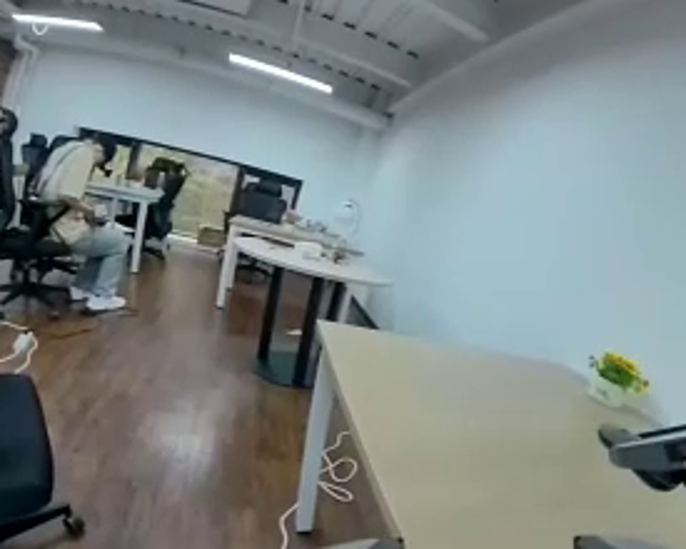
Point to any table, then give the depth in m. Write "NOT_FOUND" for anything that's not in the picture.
(470, 452), 0.5m
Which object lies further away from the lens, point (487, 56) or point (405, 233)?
point (405, 233)
